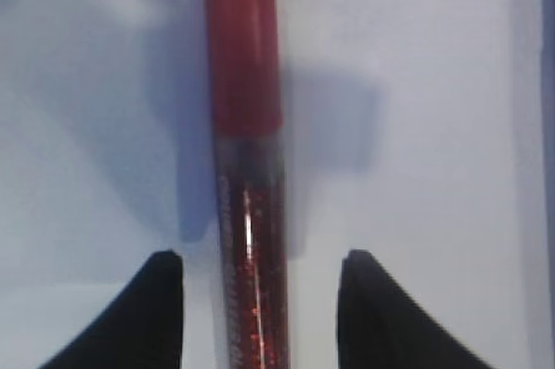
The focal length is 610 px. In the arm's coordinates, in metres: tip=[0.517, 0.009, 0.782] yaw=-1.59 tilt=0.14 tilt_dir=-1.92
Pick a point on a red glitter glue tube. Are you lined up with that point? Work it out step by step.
Red glitter glue tube: pixel (251, 228)
Spot straight below the gripper: (258, 278)
Gap right in the image ≈ -0.001 m
Gap up in the image ≈ 0.011 m
Image right, in the arm's axes = (cos(yaw), sin(yaw)) = (cos(-1.59), sin(-1.59)) = (-0.019, -1.000)
Image up, in the arm's axes = (-sin(yaw), cos(yaw)) = (1.000, -0.019)
Move = gap right * image right + gap up * image up = -0.001 * (-0.019, -1.000) + 0.011 * (1.000, -0.019) = (0.011, 0.001) m
Target = tip + move = (0.517, 0.009) + (0.011, 0.001) = (0.528, 0.010) m
Length of the move = sqrt(0.011^2 + 0.001^2) = 0.011 m
Lined up (within 0.02 m)? 0.011 < 0.02, so yes
